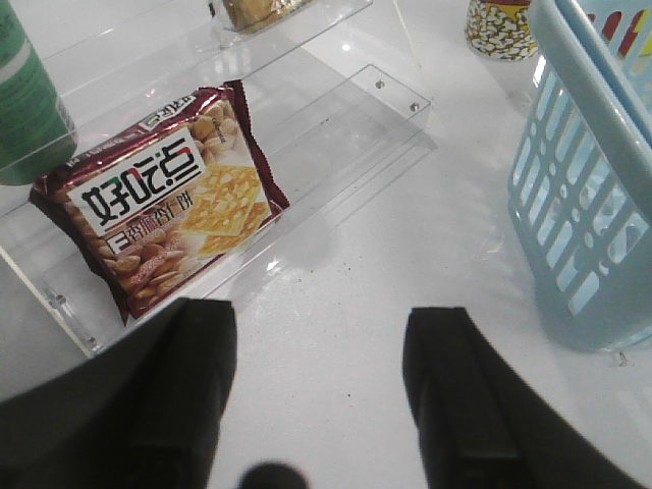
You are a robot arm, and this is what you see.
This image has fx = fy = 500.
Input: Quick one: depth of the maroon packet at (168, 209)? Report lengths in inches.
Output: Estimated at 12.9 in.
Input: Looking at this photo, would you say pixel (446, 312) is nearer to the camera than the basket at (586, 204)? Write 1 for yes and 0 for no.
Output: 1
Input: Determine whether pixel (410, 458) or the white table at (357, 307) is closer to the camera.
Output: Pixel (410, 458) is the nearer one.
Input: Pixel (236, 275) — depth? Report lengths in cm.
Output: I'd say 39.4 cm.
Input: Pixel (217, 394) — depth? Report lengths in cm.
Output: Looks like 9.4 cm.
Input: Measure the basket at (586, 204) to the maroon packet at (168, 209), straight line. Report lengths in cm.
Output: I'd say 26.2 cm.
